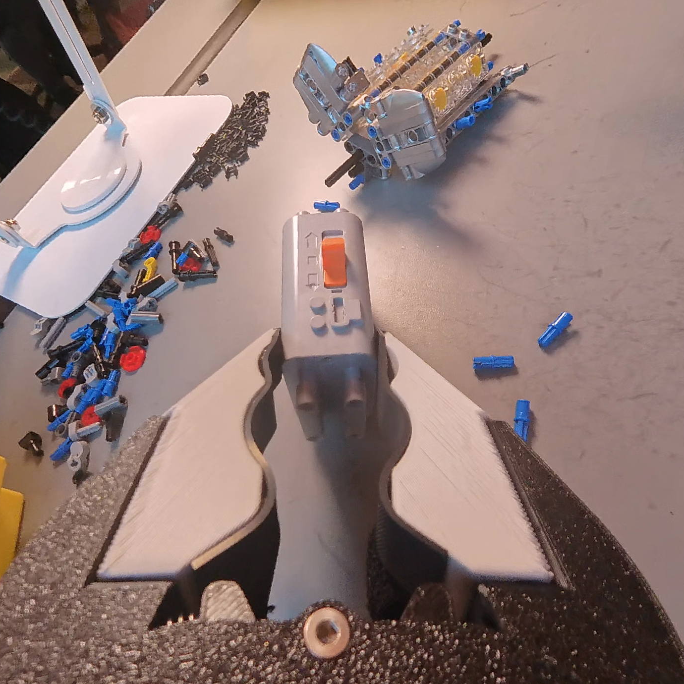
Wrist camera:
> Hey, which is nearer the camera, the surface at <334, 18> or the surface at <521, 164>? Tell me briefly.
Looks like the surface at <521, 164>.
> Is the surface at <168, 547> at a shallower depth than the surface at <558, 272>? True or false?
True.
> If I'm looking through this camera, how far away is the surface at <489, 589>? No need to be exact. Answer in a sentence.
The camera is 6 cm from the surface at <489, 589>.
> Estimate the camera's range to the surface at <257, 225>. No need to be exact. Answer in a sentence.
It's roughly 26 cm from the lens.
